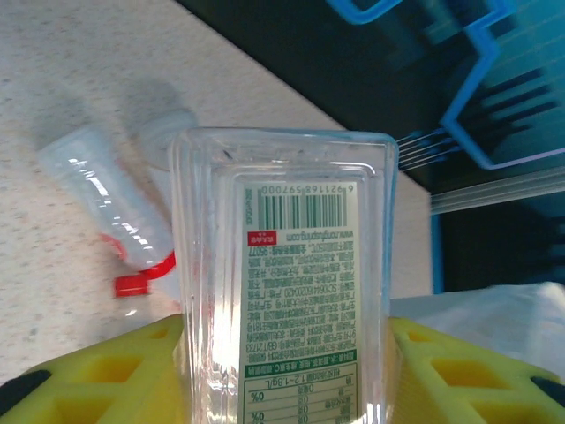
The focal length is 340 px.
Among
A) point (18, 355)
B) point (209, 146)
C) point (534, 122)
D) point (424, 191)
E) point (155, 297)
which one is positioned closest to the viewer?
point (209, 146)

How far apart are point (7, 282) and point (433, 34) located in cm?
54.1

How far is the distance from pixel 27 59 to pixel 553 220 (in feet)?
2.905

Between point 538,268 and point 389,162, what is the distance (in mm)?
785

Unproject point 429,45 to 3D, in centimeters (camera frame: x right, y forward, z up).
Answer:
(20.1, 46.5, 22.7)

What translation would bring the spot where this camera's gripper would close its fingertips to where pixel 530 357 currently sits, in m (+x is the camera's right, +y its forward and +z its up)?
(0.129, 0.086, -0.043)

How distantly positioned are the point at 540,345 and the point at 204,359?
0.654ft

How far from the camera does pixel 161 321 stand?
0.283 feet

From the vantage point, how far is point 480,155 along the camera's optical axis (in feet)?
2.255

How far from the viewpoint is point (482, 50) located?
464mm

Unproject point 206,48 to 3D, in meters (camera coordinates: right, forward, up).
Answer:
(-0.102, 0.455, 0.217)

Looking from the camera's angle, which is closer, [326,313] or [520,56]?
[326,313]

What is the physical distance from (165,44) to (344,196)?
41.8cm

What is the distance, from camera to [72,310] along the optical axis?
0.978 ft

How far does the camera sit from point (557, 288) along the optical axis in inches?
8.96

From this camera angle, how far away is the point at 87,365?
6.7 centimetres

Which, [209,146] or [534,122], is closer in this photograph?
[209,146]

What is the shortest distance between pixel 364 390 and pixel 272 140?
63 mm

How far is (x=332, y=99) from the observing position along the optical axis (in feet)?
1.908

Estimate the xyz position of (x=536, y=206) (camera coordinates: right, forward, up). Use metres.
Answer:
(0.539, 0.722, 0.011)

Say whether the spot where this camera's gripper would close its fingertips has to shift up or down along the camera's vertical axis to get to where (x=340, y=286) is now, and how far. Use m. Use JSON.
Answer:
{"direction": "up", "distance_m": 0.017}

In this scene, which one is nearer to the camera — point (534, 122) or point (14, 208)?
point (14, 208)

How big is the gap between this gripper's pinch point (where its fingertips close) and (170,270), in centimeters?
25.4

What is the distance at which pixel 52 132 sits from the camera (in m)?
0.313

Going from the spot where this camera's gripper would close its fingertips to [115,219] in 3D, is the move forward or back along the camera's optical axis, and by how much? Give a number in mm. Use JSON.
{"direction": "forward", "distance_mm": 194}

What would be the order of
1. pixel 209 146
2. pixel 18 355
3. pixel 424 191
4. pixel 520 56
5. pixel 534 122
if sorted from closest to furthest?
pixel 209 146, pixel 18 355, pixel 520 56, pixel 534 122, pixel 424 191

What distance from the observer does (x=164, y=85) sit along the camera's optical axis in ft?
1.319
